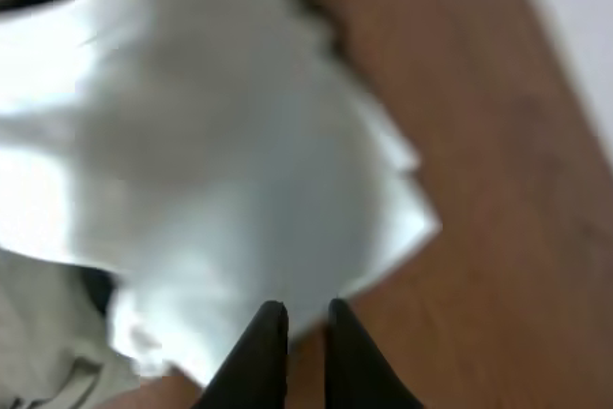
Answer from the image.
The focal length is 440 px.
The arm's lateral step to align the jaws with the white cloth seen at (173, 152) is 8.1 centimetres to the left.
The along-axis distance from the fingertips to the white cloth seen at (173, 152) works out to 19.4 centimetres.
